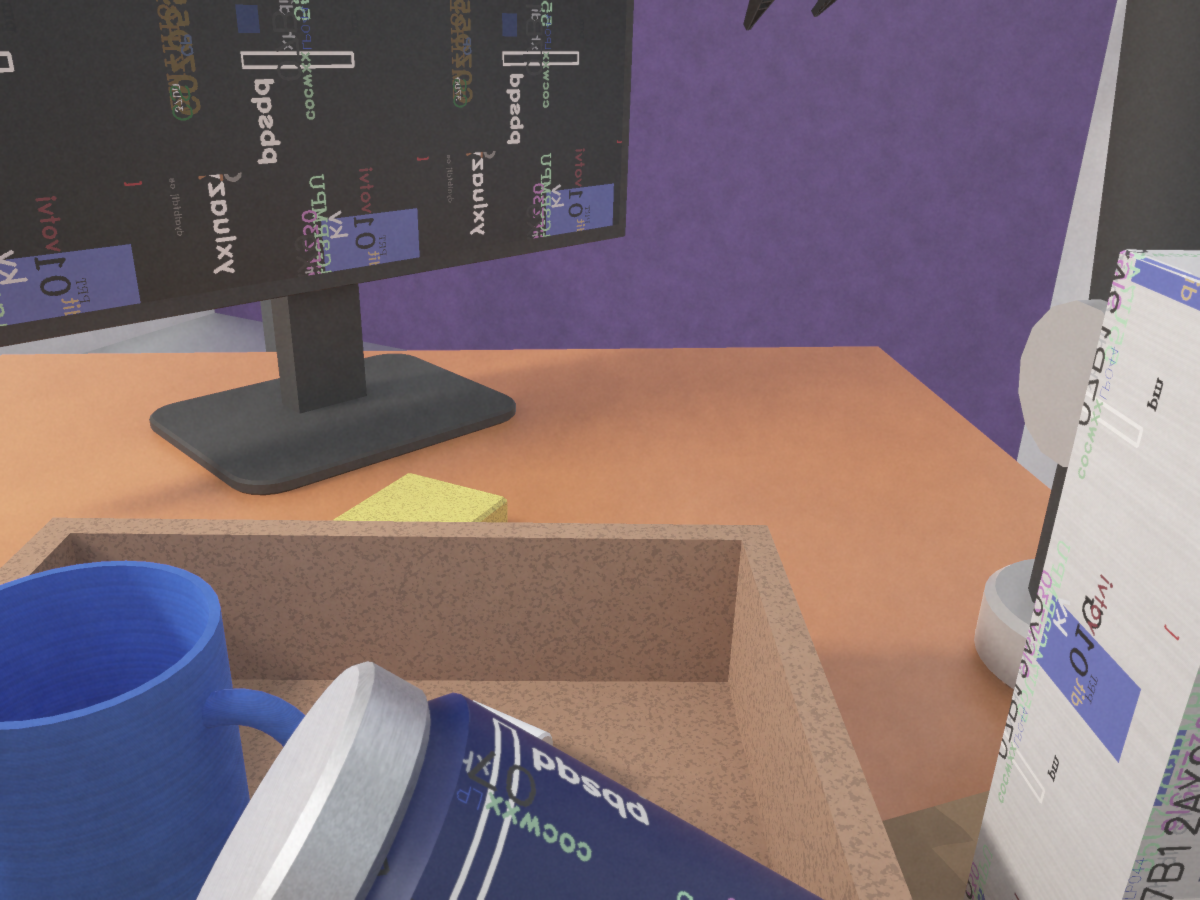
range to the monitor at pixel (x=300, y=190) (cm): 63.2
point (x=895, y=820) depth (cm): 36.5
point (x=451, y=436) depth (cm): 68.0
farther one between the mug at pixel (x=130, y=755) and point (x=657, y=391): point (x=657, y=391)
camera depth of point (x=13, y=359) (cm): 81.2
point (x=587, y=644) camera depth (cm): 42.4
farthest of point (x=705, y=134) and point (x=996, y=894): point (x=705, y=134)
